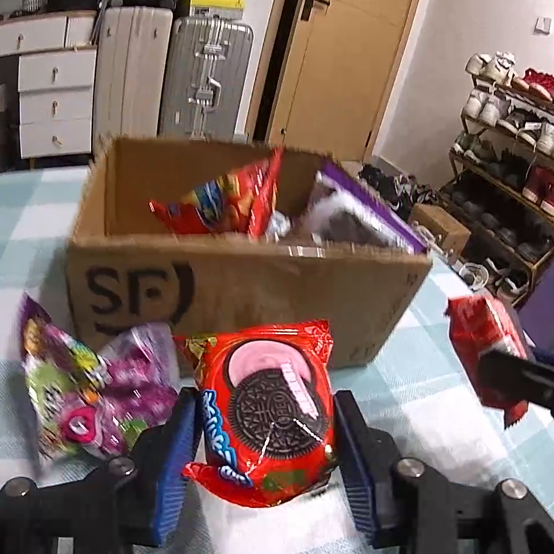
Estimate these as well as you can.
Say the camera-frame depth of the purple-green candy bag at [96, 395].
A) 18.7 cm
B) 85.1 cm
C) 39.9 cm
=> A
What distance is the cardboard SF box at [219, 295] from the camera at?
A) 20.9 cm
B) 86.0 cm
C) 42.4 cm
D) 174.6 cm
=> A
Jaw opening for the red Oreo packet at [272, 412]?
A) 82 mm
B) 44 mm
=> B
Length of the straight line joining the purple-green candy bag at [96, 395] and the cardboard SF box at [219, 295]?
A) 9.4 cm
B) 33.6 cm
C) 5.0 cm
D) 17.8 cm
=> A
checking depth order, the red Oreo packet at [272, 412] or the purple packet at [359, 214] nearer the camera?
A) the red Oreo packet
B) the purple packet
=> A
